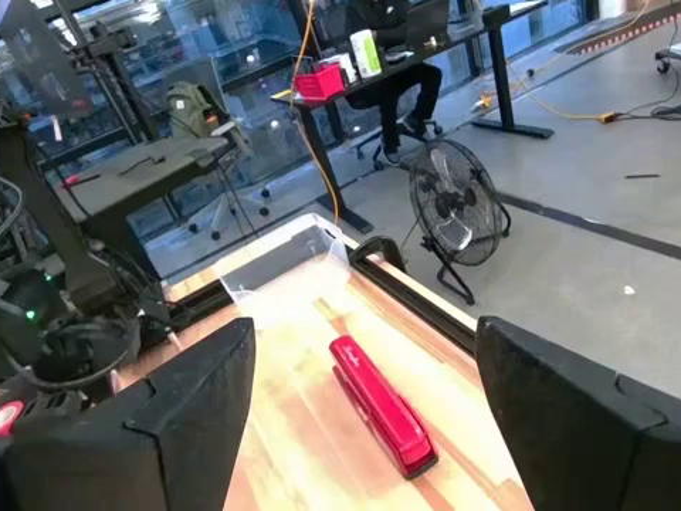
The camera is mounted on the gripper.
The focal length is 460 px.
I'd like the distance from the camera to the spot at pixel x=223, y=102. -> 342cm
Estimate the distance between the camera and the spot at pixel x=372, y=183. -> 322cm
What is the depth value of the spot at pixel x=155, y=56? -> 343cm
how much farther is the spot at pixel x=151, y=81 compared to the spot at pixel x=390, y=369 -> 291cm
